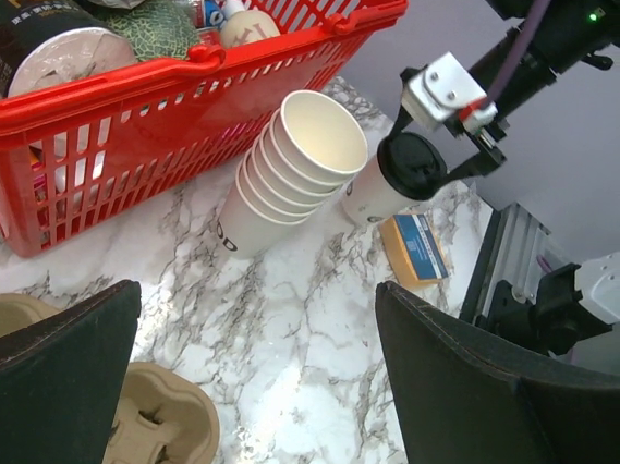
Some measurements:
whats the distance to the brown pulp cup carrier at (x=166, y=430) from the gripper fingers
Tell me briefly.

Right now, the brown pulp cup carrier at (x=166, y=430) is 269mm from the gripper tips.

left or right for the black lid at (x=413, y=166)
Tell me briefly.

Relative to the end effector, the black lid at (x=413, y=166) falls on the right.

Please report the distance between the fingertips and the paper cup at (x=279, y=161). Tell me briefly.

From the end effector fingertips to the paper cup at (x=279, y=161) it is 221mm.

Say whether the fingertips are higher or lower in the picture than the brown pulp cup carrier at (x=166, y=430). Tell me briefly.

In the picture, the fingertips appear higher than the brown pulp cup carrier at (x=166, y=430).

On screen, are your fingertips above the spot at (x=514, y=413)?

Yes.

